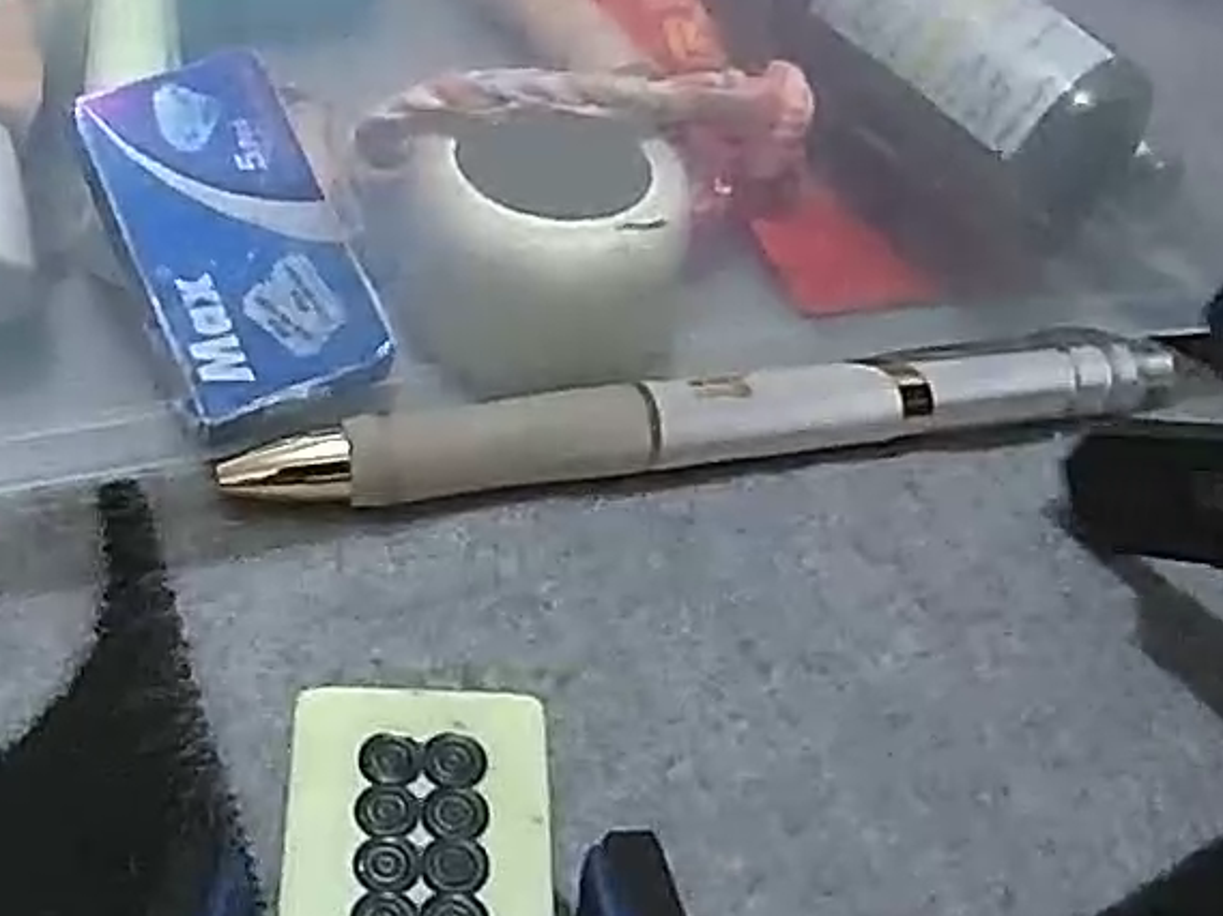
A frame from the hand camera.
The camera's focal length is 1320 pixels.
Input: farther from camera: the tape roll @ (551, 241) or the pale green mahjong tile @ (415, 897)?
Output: the tape roll
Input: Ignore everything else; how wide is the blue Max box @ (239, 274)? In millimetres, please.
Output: ~22 millimetres
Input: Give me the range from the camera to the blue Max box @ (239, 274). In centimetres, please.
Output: ~14.0 centimetres
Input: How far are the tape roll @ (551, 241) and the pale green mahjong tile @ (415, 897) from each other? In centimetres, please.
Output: ~7.6 centimetres
